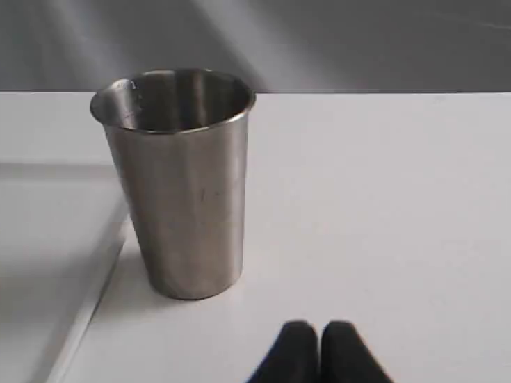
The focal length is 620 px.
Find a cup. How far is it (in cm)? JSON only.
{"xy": [171, 113], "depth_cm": 37.6}
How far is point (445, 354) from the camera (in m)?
0.350
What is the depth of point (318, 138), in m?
0.579
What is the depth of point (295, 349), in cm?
10.8
